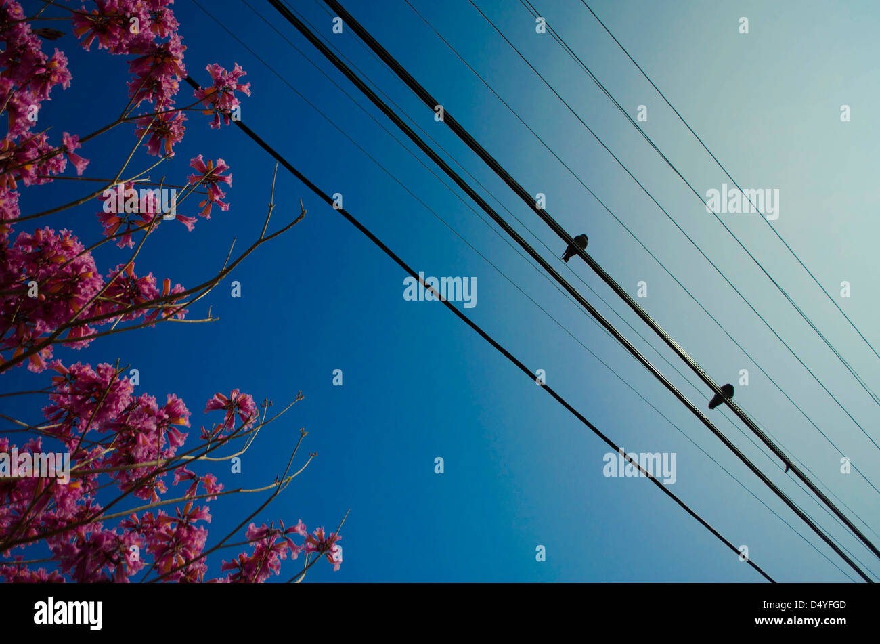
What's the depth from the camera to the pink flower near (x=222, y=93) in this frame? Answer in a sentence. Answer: Seen from the camera, the pink flower near (x=222, y=93) lies at a depth of 60.6 cm.
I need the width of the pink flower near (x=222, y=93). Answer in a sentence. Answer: A grasp on the pink flower near (x=222, y=93) requires a jaw opening of about 8.7 cm.
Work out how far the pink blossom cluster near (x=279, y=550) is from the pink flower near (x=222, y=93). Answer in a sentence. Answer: The distance separating the pink blossom cluster near (x=279, y=550) and the pink flower near (x=222, y=93) is roughly 58.6 cm.
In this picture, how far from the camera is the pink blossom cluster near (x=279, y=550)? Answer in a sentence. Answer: The depth of the pink blossom cluster near (x=279, y=550) is 61.8 cm.
